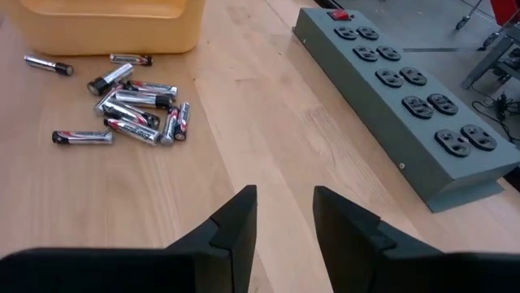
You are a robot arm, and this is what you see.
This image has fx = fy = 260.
**Question:** Which way should the camera pan to bring the yellow tray near (x=67, y=27) to the centre of the view, right or left?
**Answer:** Left

**Question:** Suppose the yellow tray near (x=67, y=27) and a cup placed at the exact middle of the image trade positions. Which way does the cup travel, left or right?
**Answer:** Left

